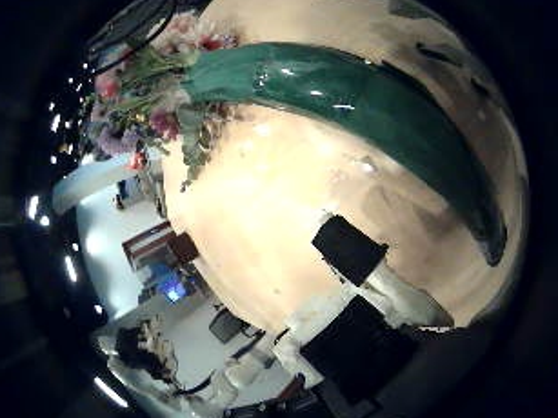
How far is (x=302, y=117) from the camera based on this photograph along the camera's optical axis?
0.295 ft

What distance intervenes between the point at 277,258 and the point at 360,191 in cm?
13.3

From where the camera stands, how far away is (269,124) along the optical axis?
0.108 meters

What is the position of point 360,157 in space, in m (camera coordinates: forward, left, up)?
(0.079, -0.054, 0.034)

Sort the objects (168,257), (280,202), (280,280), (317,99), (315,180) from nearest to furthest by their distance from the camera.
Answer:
(317,99) < (315,180) < (280,202) < (280,280) < (168,257)

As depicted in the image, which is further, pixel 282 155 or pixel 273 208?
pixel 273 208

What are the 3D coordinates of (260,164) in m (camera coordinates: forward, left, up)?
(0.131, 0.018, 0.044)

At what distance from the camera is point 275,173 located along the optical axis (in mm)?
125

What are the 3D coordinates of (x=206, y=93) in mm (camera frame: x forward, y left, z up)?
(69, 51, 80)

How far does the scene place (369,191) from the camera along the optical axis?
0.084 m

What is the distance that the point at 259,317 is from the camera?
0.377 metres

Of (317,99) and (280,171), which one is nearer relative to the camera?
(317,99)

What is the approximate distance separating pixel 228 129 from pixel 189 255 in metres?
0.496

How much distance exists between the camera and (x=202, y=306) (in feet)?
6.828

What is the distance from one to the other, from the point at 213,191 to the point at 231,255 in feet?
0.451

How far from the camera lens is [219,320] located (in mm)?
1693

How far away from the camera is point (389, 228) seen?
0.083 metres

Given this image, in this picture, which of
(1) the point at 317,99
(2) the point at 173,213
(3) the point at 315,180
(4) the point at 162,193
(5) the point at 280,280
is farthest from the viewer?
(4) the point at 162,193

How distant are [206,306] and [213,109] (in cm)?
310.4

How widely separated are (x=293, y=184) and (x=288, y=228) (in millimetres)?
48

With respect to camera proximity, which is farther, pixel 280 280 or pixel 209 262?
pixel 209 262

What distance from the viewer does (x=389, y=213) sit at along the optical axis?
8.0cm

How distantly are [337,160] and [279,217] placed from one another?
3.18 inches
